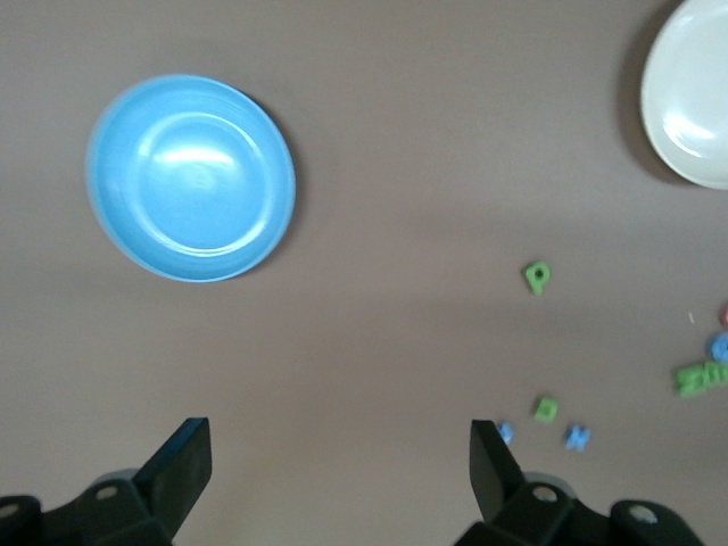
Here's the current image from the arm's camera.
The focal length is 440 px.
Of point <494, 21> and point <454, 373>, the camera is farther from point <454, 373>.
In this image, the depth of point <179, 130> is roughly 44.0cm.
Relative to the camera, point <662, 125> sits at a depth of 44.5cm.
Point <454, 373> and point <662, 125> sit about 34.1cm from each other.
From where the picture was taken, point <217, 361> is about 50.1cm away.
